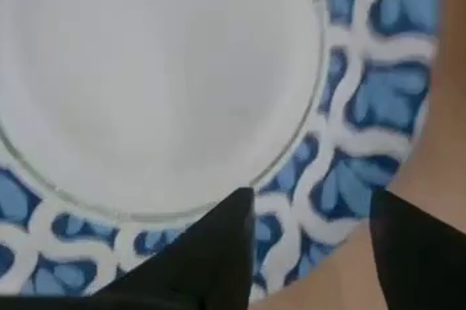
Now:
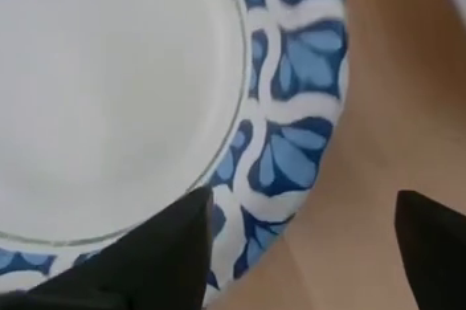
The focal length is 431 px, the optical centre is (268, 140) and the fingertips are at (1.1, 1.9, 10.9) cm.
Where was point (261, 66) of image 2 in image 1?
[336, 85]
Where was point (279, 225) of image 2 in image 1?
[332, 248]
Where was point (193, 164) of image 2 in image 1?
[253, 163]
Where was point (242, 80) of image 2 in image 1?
[314, 90]
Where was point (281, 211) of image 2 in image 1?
[336, 236]
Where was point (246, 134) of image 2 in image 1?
[312, 149]
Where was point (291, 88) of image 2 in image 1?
[366, 120]
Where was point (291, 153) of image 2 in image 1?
[355, 183]
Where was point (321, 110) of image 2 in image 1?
[392, 149]
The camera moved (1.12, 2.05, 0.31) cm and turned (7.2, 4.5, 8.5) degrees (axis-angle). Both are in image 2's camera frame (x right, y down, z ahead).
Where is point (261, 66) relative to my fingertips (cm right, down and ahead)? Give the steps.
Same point in image 1: (336, 85)
Lens distortion: small
Corrected for the turn = (336, 85) rotated by (-7.2, -4.5, -8.5) degrees = (297, 133)
Parallax in y = 133 - 66 = 67 px
Pixels from centre = 133 - 140 = -7 px
Depth = (focal length · move down - pixels from centre · move ahead) / parallax = (431 · 2.05 - (-7) · 0.31) / 67 = (883.55 - (-2.17)) / 67 = 885.72 / 67 = 13.2 cm
Right of the camera = (x - centre x) · depth / focal length = (261 - 268) · 13.2 / 431 = -0.2 cm
Down from the camera = (y - centre y) · depth / focal length = (66 - 140) · 13.2 / 431 = -2.3 cm
Offset = (right, down, depth) - fingertips = (-0.2, -2.3, 13.2) - (1.1, 1.9, 10.9) = (-1.3, -4.2, 2.3) cm
Would the fingertips close on that exact spot? no
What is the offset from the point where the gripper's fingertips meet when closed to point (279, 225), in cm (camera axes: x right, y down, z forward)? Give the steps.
Same point in image 1: (332, 248)
Lens distortion: small
Corrected for the turn = (332, 248) rotated by (-7.2, -4.5, -8.5) degrees = (319, 297)
Parallax in y = 297 - 225 = 72 px
Pixels from centre = 297 - 140 = 157 px
Depth = (focal length · move down - pixels from centre · move ahead) / parallax = (431 · 2.05 - 157 · 0.31) / 72 = (883.55 - 48.67) / 72 = 834.88 / 72 = 11.6 cm
Right of the camera = (x - centre x) · depth / focal length = (279 - 268) · 11.6 / 431 = 0.3 cm
Down from the camera = (y - centre y) · depth / focal length = (225 - 140) · 11.6 / 431 = 2.3 cm
Offset = (right, down, depth) - fingertips = (0.3, 2.3, 11.6) - (1.1, 1.9, 10.9) = (-0.8, 0.4, 0.7) cm
Would the fingertips close on that exact spot? yes
